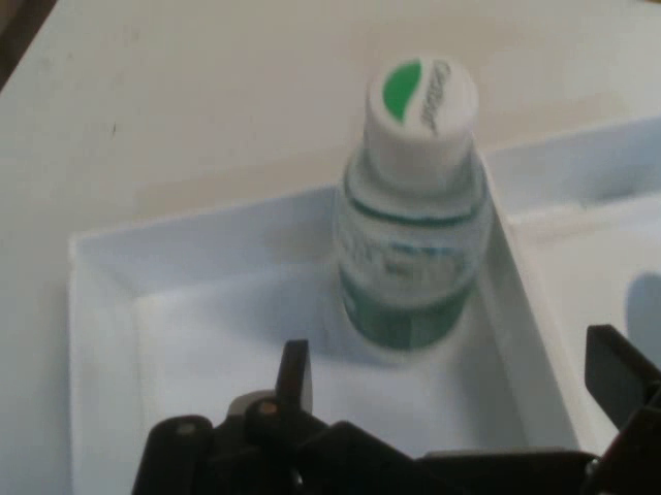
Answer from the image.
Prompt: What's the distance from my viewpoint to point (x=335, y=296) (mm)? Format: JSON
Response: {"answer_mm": 355}

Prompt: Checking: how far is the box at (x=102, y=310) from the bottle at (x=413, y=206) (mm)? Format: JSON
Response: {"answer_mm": 168}

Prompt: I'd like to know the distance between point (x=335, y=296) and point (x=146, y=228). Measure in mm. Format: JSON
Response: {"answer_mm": 113}

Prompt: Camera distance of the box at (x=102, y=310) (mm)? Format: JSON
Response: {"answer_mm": 308}

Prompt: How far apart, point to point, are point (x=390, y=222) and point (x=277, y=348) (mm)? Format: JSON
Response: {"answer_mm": 136}

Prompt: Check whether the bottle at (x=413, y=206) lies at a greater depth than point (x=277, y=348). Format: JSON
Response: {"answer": false}

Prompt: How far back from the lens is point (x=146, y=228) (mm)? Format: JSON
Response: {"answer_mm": 299}

